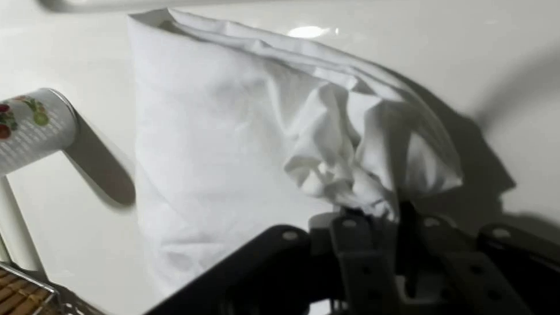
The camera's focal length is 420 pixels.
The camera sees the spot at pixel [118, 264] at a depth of 33 centimetres.
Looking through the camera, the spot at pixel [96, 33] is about 24 centimetres away.
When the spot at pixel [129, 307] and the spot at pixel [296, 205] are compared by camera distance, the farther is the spot at pixel [129, 307].
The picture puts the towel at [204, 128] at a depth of 18 centimetres.
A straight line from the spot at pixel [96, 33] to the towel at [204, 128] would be 11 centimetres long.
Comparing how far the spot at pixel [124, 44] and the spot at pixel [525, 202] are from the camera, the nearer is the spot at pixel [525, 202].
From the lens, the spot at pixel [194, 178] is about 19 centimetres away.
